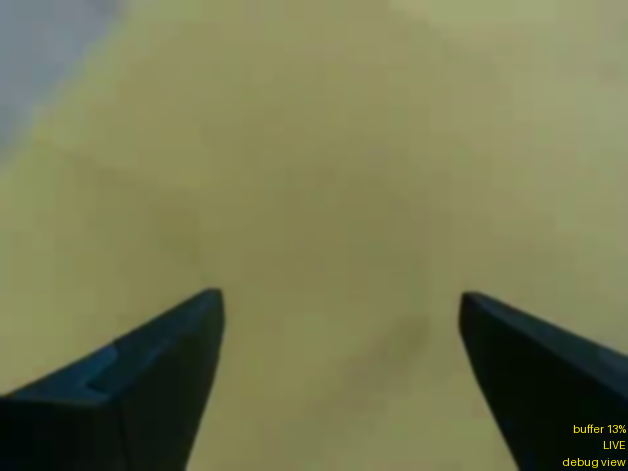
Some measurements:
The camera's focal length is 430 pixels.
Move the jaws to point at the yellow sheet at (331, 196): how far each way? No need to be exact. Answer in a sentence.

Move the gripper 0.00 meters left and 0.03 meters up.

